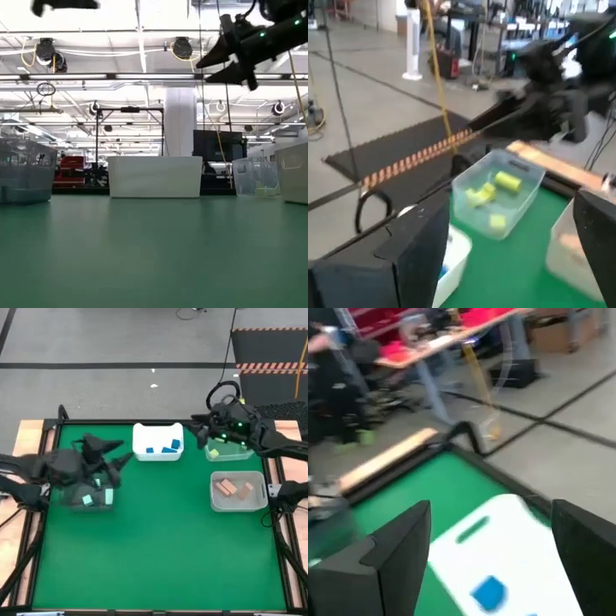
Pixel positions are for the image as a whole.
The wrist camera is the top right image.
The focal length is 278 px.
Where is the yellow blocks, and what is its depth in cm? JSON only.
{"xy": [509, 181], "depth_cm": 65.2}
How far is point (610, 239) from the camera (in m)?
0.08
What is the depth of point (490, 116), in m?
0.36
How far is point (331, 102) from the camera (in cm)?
288.3
